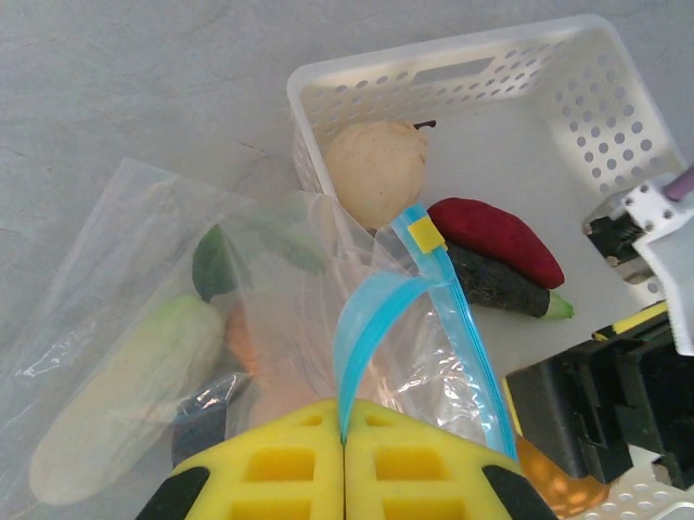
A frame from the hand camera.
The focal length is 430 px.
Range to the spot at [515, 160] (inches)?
14.3
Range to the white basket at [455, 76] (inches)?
13.2
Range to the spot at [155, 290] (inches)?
11.1
